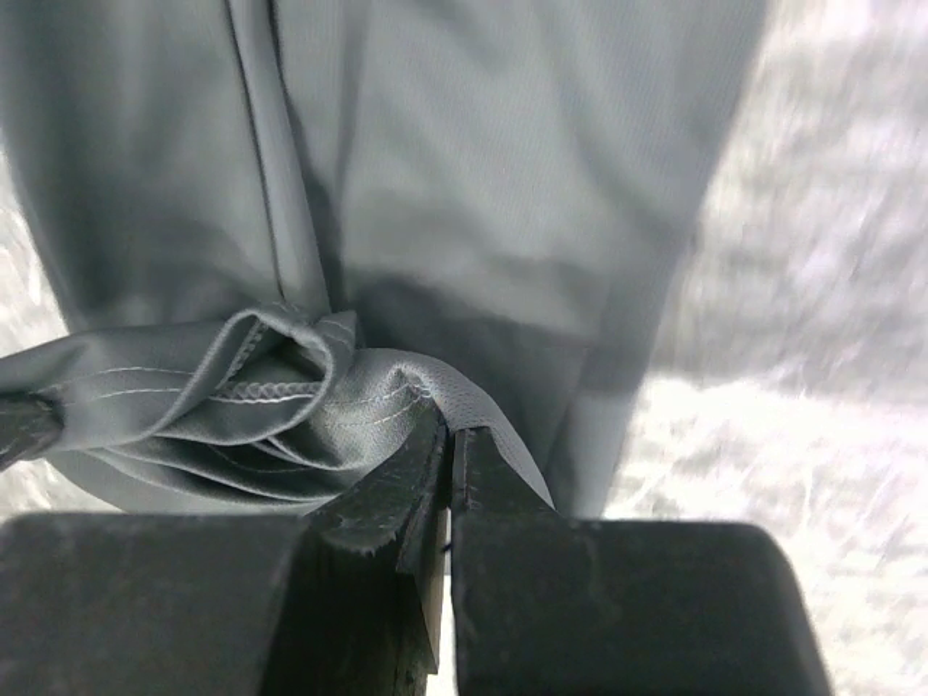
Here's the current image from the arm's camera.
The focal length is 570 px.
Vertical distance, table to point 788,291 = 0.0 centimeters
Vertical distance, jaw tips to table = 3.8 centimeters
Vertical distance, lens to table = 15.8 centimeters
